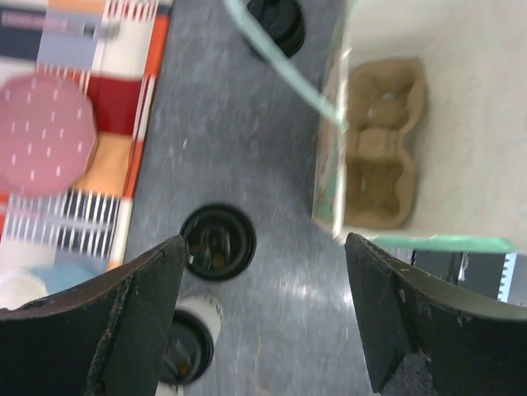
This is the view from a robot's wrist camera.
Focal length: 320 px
1. Relative to the fingertips, is the brown pulp cup carrier or the black lid located at (218, 233) nearer?
the black lid
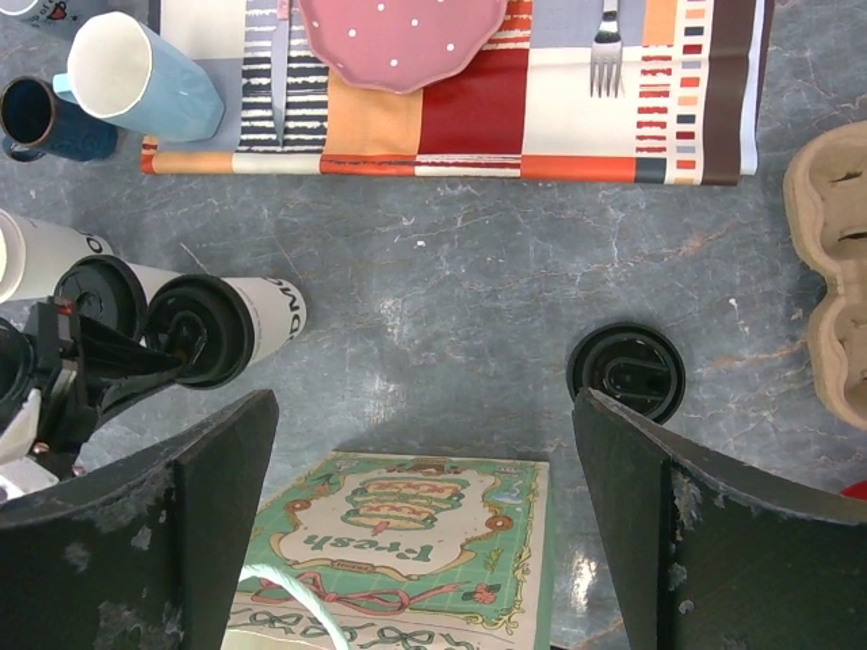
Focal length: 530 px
2. Relative to the fingertips, is the black lid located at (627, 362) or the fork nearer?
the black lid
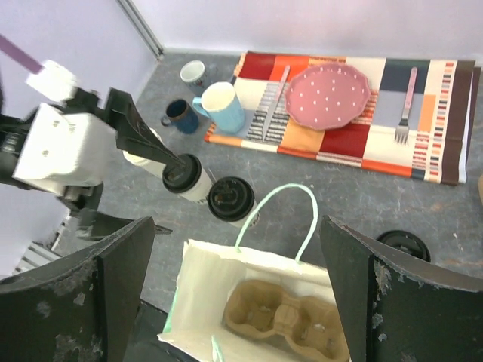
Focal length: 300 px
3. Relative to the fingertips, is the bag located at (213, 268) or the lid located at (232, 195) nearer?
the bag
